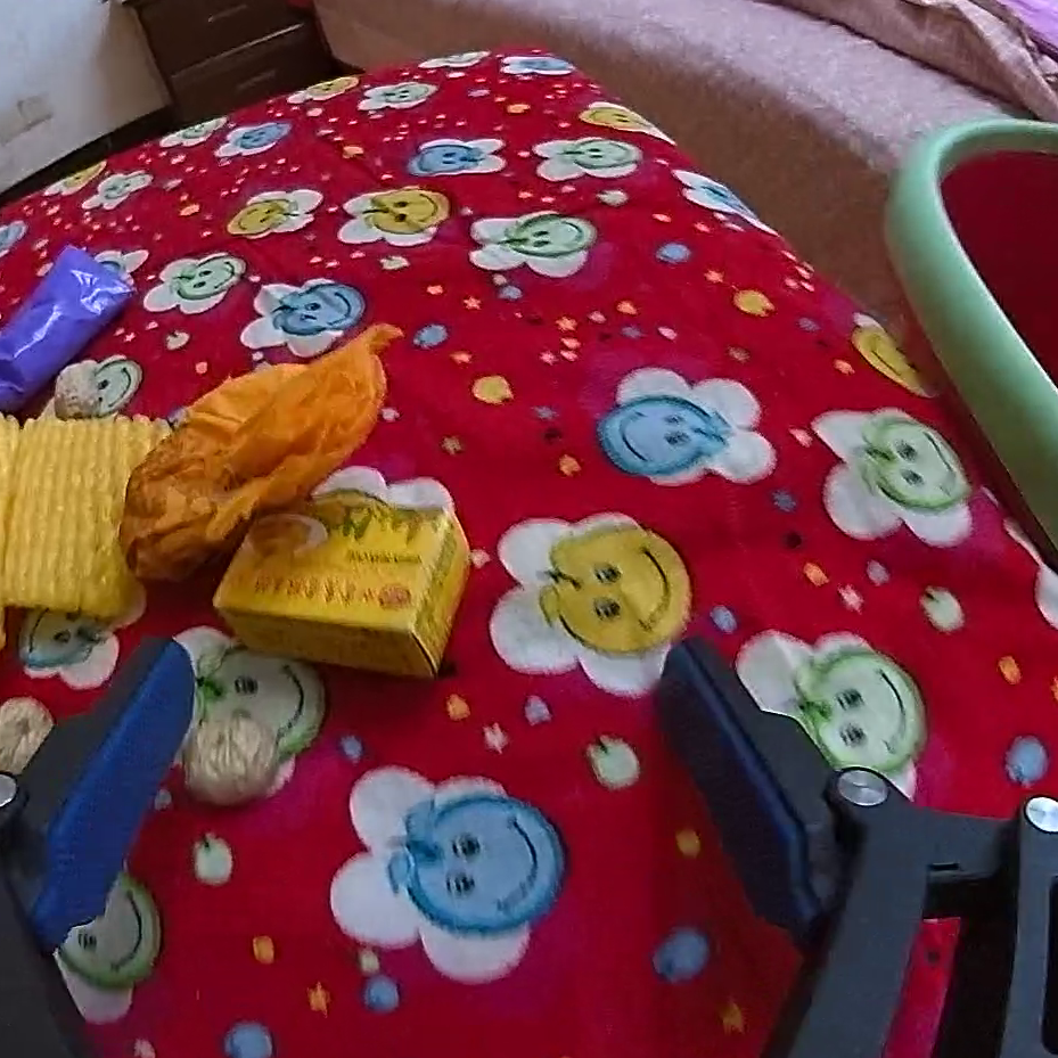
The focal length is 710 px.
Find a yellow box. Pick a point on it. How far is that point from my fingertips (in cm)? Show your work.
Where the fingertips would meet: at (441, 650), depth ~ 12.9 cm
Yellow box: at (349, 589), depth ~ 11.8 cm
Forward = object depth - fingertip depth = 11.8 - 12.9 = -1.1 cm
Right of the fingertips ~ -1.6 cm
Down from the fingertips ~ -1.4 cm
Distance = sqrt(forward**2 + right**2 + down**2) = sqrt((-1.1)**2 + (-1.6)**2 + (-1.4)**2) = 2.4 cm
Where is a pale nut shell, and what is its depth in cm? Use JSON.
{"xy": [235, 760], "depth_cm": 11.4}
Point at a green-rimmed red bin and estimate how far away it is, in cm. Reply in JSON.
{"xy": [1020, 407], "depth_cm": 11.2}
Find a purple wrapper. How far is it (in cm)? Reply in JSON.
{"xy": [41, 338], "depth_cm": 20.5}
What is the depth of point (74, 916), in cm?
6.0
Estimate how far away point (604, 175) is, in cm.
22.2
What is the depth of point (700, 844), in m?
0.096
